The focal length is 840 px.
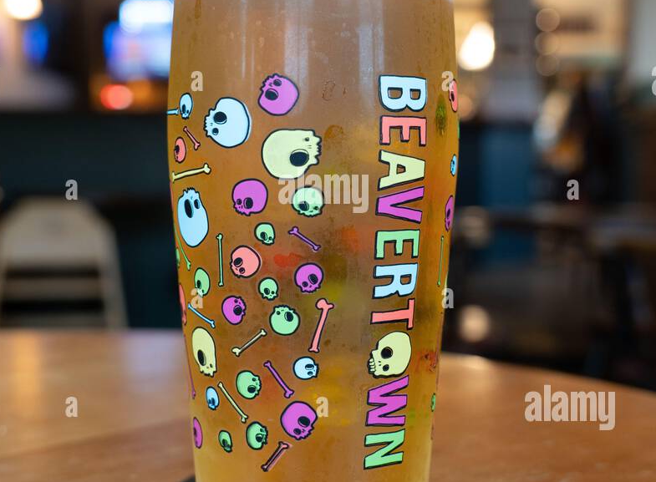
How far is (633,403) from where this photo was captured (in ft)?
2.30

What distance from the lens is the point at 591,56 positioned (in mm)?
12510

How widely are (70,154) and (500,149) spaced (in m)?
2.34

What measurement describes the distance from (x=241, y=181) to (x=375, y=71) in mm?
83

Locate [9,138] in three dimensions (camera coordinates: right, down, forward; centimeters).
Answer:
(-167, -54, 441)

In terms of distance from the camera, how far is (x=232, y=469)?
42 centimetres

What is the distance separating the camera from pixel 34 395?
0.71 meters

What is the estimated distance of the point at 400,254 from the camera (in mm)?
417

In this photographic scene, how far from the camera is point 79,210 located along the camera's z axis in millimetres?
4050

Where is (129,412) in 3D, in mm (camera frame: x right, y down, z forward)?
(-156, 135, 667)

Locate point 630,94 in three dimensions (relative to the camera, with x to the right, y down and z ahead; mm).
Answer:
(2330, -1127, 6502)

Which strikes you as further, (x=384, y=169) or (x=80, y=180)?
(x=80, y=180)

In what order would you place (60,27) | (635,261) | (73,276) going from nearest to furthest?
(635,261)
(73,276)
(60,27)

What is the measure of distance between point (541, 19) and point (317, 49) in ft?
40.2

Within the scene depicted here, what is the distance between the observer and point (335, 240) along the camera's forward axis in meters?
0.40

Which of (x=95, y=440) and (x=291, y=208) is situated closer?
(x=291, y=208)

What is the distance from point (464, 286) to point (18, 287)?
2.09 meters

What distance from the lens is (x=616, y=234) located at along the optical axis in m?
2.71

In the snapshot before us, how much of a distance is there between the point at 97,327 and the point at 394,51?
3852 mm

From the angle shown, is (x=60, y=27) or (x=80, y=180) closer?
(x=80, y=180)

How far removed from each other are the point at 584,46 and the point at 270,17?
13020 millimetres

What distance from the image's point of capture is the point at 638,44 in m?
6.72

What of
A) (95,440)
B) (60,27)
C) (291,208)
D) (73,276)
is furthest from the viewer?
(60,27)
